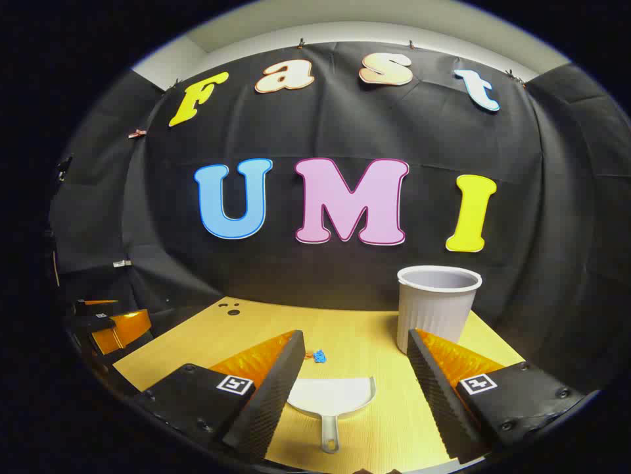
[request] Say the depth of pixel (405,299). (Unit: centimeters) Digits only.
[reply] 47
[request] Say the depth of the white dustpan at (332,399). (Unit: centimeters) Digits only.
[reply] 33
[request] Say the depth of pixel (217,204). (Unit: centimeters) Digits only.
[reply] 84
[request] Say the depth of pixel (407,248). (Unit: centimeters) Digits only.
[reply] 73
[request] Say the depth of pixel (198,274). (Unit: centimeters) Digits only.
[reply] 95
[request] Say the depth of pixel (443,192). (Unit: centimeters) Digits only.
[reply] 67
